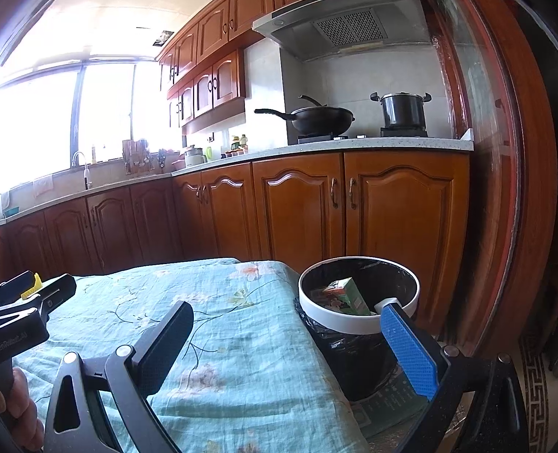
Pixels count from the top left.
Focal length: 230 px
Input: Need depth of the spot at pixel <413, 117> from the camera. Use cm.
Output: 73.1 cm
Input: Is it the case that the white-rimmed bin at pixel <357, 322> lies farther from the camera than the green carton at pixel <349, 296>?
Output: no
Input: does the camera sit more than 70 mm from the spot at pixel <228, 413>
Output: yes
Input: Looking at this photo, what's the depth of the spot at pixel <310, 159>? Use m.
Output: 0.834 m
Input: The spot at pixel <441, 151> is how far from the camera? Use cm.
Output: 53.7 cm
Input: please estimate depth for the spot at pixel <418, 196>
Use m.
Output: 0.626 m
